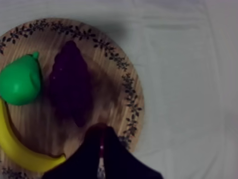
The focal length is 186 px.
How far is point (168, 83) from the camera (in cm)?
34.7
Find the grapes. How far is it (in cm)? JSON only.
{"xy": [71, 81], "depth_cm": 25.6}
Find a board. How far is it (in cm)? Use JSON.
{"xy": [132, 95], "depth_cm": 31.8}
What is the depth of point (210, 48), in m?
0.378
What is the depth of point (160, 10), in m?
0.341
